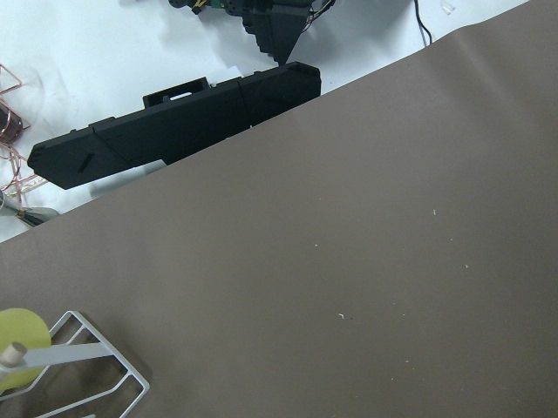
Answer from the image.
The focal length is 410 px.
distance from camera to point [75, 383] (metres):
0.459
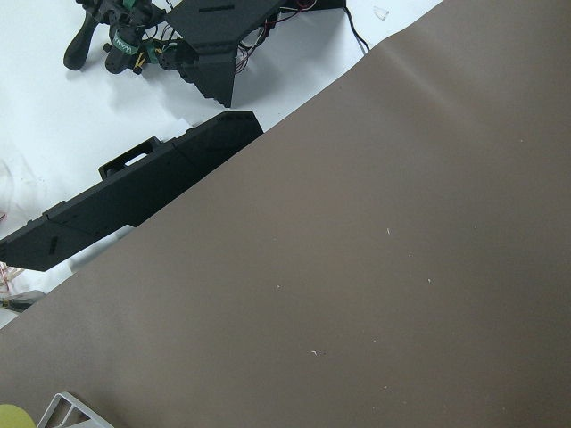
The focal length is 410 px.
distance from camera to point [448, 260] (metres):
0.473
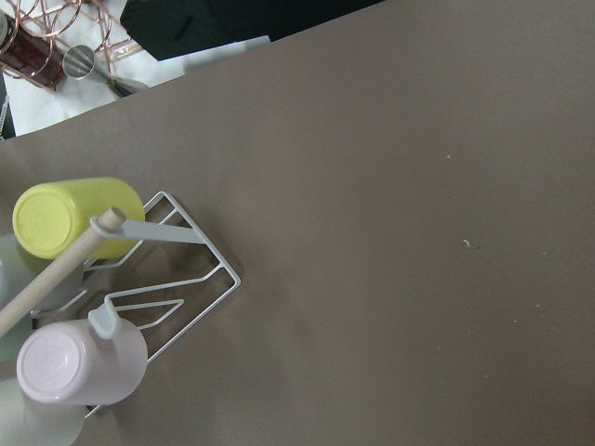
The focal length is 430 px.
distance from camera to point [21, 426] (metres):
0.329
